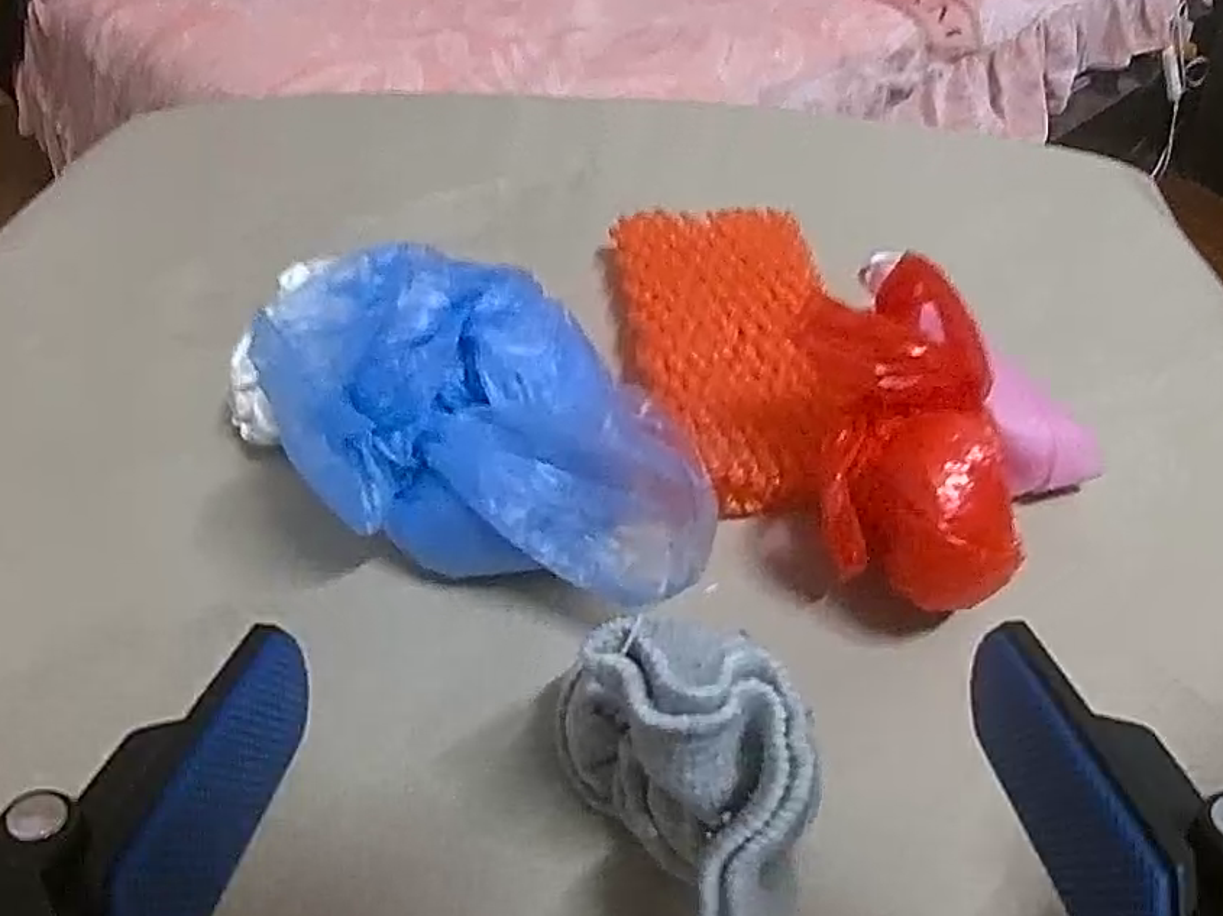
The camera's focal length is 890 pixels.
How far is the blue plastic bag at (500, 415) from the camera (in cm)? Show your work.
Physical size ≈ 7.0 cm
Endpoints: (389, 545), (580, 324)
Size in pixels = √((580 − 389)² + (545 − 324)²) = 292 px
Distance = focal length × physical size / size in pixels = 890 × 7.0 / 292 = 21.3 cm
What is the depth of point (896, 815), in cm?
16.9
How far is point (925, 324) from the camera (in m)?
0.207
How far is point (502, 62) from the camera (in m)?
0.611
